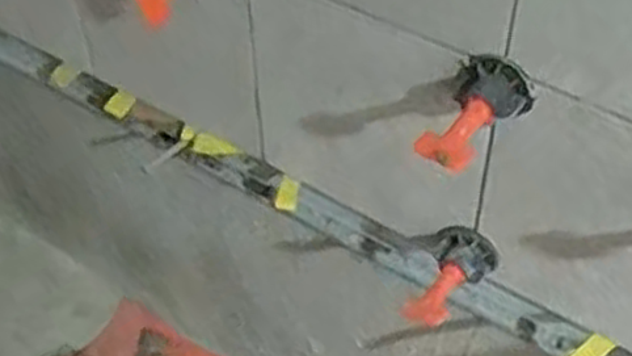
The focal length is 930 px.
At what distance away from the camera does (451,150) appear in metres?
0.401

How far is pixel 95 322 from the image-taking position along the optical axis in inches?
39.79

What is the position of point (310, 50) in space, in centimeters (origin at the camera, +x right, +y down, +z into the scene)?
(-0.4, -6.8, 50.9)

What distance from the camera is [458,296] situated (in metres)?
0.588

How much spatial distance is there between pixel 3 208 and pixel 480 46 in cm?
70.4

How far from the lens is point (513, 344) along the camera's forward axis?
596 mm

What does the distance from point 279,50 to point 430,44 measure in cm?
11.0

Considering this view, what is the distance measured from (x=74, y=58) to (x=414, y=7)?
1.016 feet

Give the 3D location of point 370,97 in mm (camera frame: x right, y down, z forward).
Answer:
(28, -42, 501)

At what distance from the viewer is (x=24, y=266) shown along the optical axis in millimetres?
1011

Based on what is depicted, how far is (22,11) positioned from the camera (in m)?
0.676

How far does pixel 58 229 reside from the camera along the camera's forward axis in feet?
3.284

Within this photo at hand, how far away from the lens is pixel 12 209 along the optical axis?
994mm

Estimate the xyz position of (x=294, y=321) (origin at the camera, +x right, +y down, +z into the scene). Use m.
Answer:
(-0.019, 0.119, 0.772)

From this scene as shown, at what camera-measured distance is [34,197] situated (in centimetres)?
98.8
